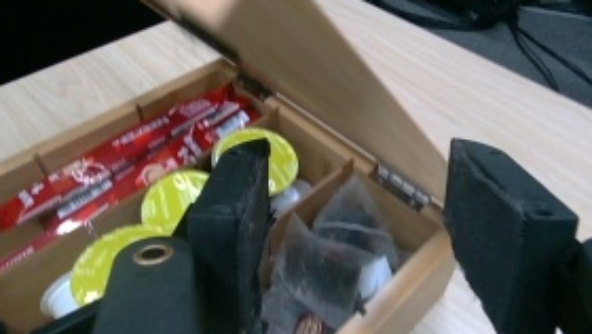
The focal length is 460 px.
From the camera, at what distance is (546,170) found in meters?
0.378

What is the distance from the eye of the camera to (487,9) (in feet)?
5.303

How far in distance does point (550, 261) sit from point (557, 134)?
1.299ft

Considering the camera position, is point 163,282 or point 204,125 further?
point 204,125

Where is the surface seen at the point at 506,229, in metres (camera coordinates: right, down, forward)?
(0.033, 0.010, 0.072)

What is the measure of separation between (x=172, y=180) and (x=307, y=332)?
11.7cm

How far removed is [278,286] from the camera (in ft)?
0.844

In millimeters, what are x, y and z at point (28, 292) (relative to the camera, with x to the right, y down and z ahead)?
(-141, 66, 252)

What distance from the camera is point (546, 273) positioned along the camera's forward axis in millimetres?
70

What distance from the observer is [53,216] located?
27.3 centimetres

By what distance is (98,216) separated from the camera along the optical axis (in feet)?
0.858

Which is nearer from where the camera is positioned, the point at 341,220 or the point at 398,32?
the point at 341,220

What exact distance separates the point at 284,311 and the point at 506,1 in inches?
68.67

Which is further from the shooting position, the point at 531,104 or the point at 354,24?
the point at 354,24

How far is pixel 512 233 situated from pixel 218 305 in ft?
0.156

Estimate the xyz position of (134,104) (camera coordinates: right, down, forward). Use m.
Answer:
(-0.112, -0.044, 0.324)

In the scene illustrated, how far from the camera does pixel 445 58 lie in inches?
19.36

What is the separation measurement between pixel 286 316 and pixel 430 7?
1800 mm

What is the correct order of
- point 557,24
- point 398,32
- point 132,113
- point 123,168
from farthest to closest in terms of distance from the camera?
point 557,24
point 398,32
point 132,113
point 123,168

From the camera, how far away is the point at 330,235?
25.7cm

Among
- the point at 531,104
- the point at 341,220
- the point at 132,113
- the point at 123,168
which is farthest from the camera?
the point at 531,104

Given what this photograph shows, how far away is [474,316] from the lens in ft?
0.961

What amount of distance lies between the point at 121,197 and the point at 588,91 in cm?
160.3
